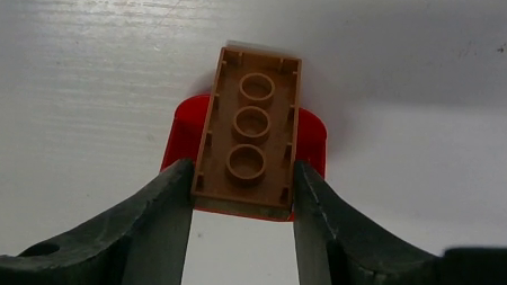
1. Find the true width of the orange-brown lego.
Roughly 3.2 cm
